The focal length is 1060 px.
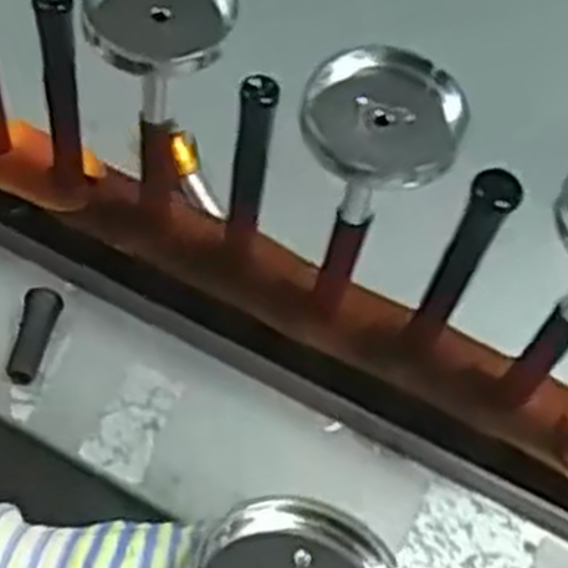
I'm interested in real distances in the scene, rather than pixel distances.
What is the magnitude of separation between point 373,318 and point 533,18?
48.5 centimetres

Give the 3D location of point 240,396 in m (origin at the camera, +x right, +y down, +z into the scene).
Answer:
(-0.023, 0.060, 0.563)

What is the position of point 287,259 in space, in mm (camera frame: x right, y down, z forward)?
(1, -13, 568)

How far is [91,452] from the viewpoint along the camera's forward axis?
537 millimetres

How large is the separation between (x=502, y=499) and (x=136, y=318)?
0.695 feet

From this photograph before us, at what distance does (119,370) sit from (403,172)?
222mm

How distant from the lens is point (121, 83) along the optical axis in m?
0.623

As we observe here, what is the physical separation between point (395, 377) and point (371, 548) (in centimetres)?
22.8

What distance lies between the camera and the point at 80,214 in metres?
0.585

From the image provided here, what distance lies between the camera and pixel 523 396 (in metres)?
0.535

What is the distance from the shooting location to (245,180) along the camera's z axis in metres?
0.518

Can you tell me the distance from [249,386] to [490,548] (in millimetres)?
144

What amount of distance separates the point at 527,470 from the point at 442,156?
19.9 cm

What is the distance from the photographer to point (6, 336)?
0.561 meters

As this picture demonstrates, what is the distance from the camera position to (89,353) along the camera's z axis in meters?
0.572

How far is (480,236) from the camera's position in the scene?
0.456m

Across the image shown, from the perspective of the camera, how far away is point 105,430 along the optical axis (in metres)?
0.541

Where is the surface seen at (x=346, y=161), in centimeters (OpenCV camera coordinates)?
(2.4, -4.8, 41.5)
